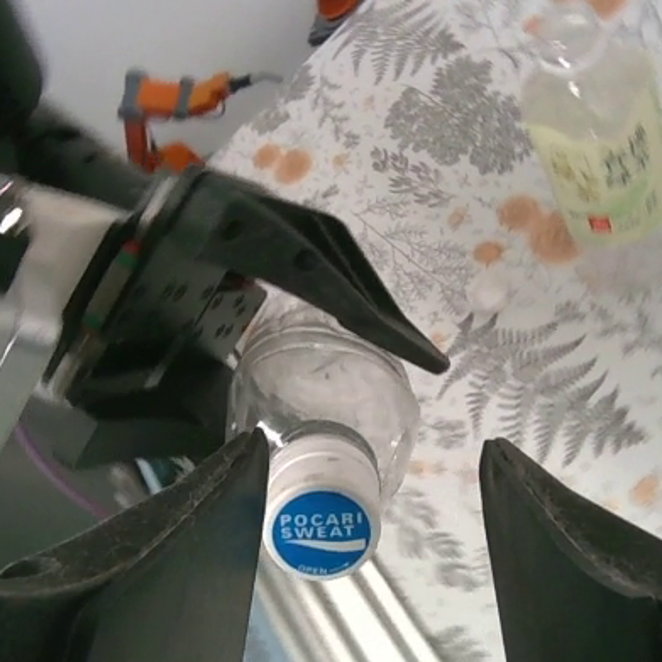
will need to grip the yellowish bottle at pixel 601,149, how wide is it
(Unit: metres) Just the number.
0.063
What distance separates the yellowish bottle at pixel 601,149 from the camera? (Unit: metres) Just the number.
0.316
